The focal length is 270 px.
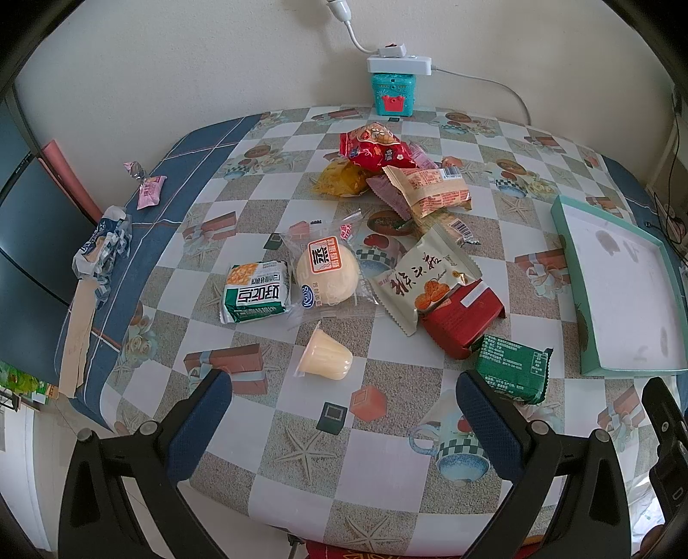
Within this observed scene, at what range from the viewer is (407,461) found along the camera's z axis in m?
0.172

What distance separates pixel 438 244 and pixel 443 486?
20.6 cm

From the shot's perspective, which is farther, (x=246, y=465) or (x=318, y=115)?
(x=318, y=115)

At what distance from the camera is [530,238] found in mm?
254

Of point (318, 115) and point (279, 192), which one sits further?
point (318, 115)

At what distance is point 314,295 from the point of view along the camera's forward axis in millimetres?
218

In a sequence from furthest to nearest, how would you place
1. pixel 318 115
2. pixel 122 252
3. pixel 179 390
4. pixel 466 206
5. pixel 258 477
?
pixel 318 115 > pixel 122 252 > pixel 466 206 > pixel 179 390 > pixel 258 477

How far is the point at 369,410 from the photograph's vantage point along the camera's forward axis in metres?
0.198

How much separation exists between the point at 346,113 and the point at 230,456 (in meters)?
0.582

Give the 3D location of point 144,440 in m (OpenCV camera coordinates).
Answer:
(-0.060, 0.044, 0.054)

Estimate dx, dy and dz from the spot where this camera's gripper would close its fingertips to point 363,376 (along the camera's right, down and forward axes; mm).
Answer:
(17, 33, 84)

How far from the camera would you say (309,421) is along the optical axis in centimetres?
19.8

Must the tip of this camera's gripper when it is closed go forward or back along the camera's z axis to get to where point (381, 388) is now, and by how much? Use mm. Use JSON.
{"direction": "forward", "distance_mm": 77}

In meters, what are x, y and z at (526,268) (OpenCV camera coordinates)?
(0.200, -0.030, 0.237)

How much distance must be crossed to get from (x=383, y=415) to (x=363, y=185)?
0.244 meters

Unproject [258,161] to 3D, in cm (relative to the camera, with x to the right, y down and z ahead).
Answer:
(-14.4, -22.9, 39.3)

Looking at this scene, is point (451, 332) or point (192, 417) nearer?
point (192, 417)

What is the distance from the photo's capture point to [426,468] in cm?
16.6

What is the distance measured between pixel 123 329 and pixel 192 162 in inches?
14.85

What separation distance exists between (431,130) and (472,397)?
450mm

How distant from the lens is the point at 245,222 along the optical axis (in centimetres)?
32.1

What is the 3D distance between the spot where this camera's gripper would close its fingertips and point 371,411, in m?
0.092

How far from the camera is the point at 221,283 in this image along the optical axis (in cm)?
28.0

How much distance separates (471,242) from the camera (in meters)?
0.252

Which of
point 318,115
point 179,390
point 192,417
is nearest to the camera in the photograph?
point 192,417

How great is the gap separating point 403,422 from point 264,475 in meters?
0.124

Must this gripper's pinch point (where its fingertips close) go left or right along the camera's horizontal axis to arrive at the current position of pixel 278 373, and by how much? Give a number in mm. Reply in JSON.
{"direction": "left", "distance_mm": 57}
